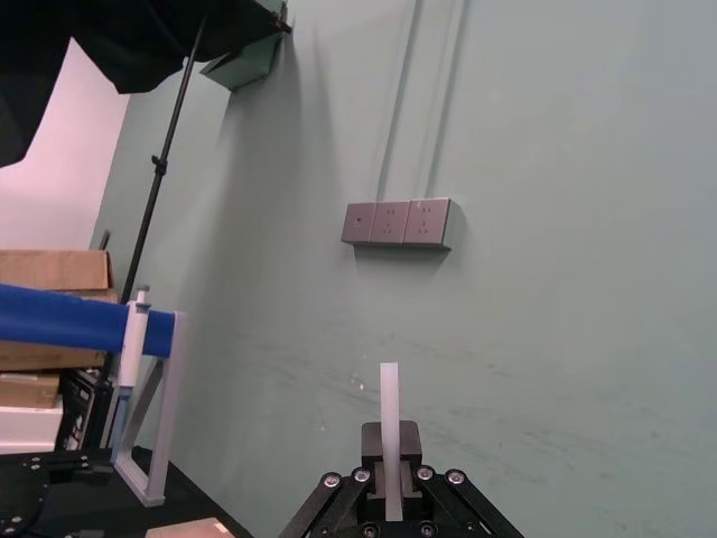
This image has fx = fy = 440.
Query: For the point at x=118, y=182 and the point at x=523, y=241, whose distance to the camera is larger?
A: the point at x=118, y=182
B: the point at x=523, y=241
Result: A
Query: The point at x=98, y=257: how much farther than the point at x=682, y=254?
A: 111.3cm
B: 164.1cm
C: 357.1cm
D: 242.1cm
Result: A
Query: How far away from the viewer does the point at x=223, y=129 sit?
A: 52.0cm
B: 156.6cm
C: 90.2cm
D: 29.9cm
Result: B
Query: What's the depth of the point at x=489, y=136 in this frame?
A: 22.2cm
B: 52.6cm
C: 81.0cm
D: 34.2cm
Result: C
